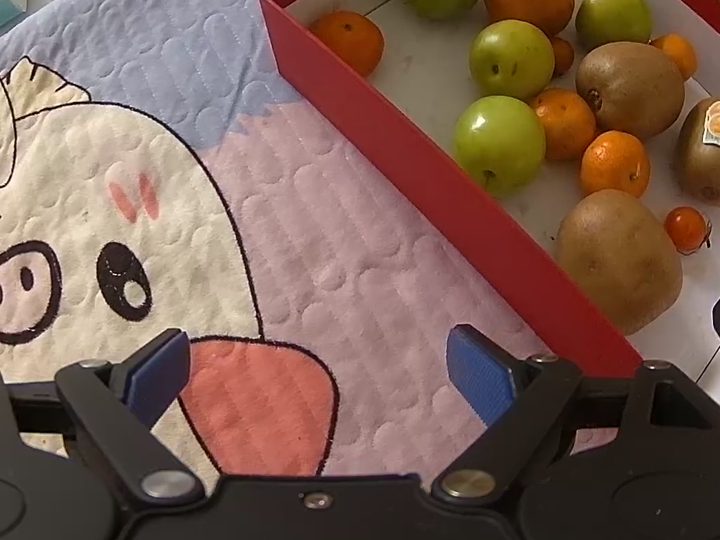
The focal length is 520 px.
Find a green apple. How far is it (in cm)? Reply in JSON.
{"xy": [496, 135], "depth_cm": 22.4}
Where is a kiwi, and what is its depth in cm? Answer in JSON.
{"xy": [615, 250], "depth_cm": 18.8}
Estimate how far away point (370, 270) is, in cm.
24.5
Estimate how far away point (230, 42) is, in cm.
30.7
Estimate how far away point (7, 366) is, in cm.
24.1
